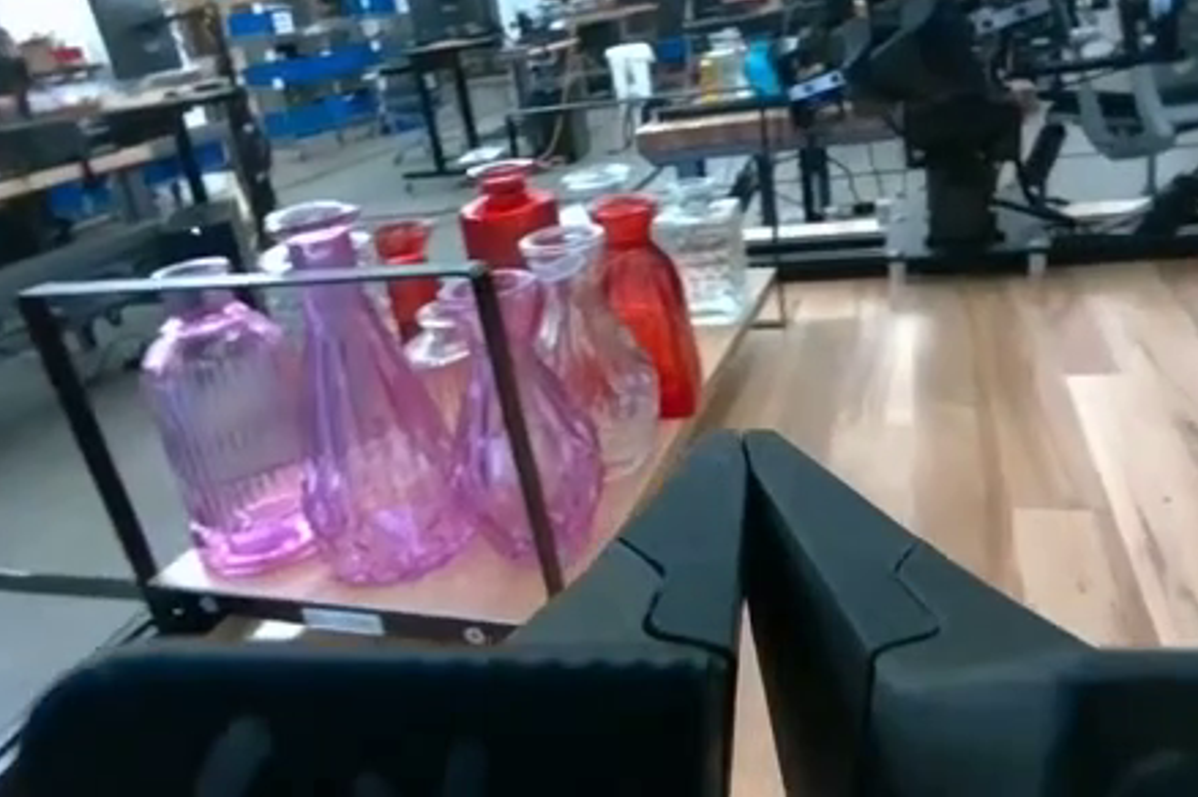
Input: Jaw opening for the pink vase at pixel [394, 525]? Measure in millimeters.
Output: 51 millimeters
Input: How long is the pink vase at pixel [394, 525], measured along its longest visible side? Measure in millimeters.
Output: 120 millimeters
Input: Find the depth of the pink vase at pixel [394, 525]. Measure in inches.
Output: 13.7 inches
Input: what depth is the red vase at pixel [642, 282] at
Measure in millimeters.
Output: 438 millimeters
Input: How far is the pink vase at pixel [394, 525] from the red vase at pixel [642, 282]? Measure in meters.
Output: 0.164 meters
